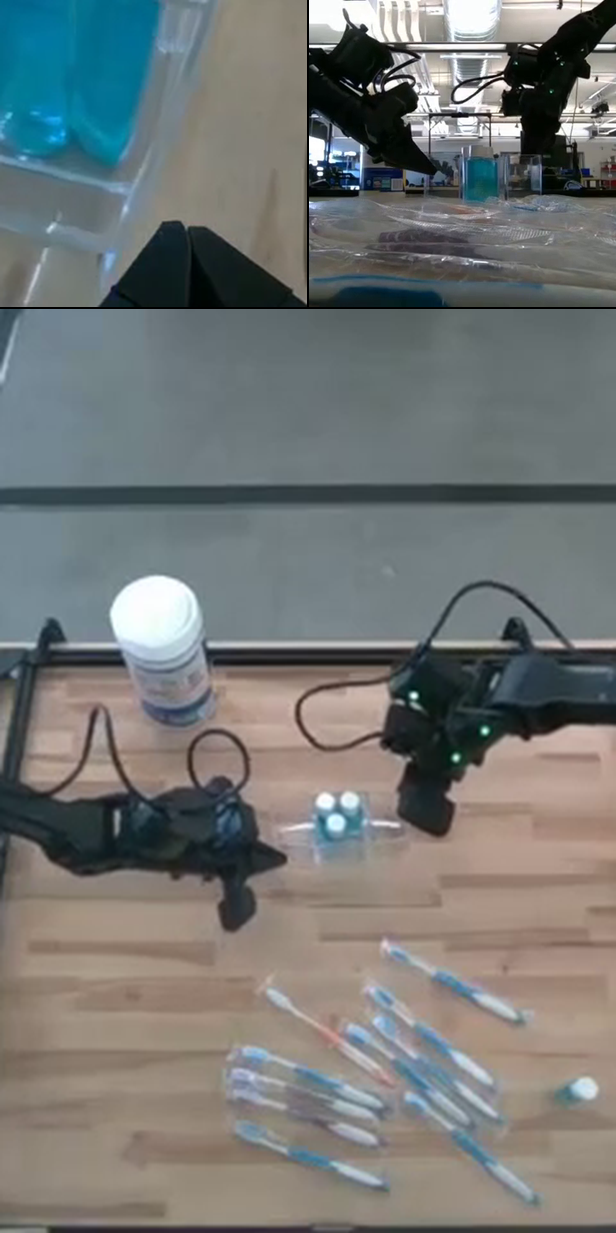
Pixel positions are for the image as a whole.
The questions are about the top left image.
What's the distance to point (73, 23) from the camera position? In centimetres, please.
about 12.5 centimetres
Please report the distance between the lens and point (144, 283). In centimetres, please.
about 7.9 centimetres
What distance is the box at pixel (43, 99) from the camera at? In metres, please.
about 0.148 metres
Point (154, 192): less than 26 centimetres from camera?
yes
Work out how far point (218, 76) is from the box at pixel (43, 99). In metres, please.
about 0.069 metres
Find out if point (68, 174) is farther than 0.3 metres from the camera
no
